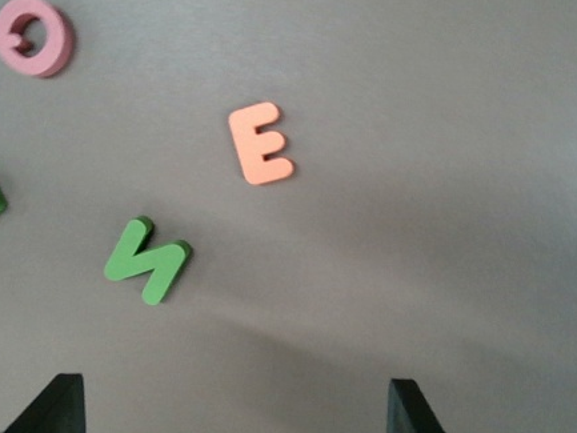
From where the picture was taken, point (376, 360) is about 23.1 cm away.
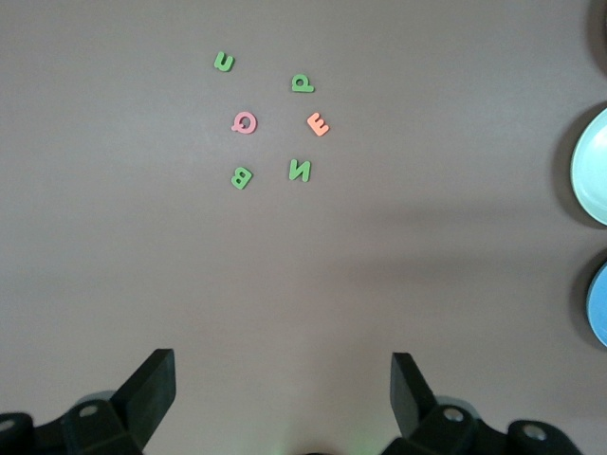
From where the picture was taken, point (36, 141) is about 58.1 cm away.
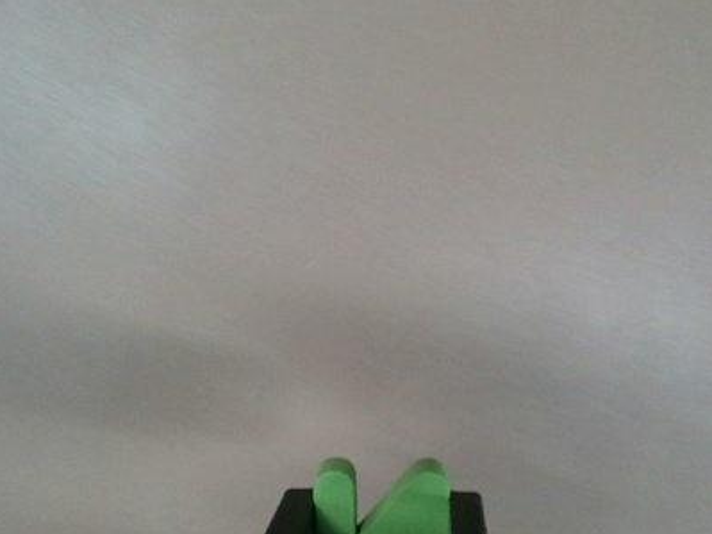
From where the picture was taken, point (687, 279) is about 25.3 cm away.
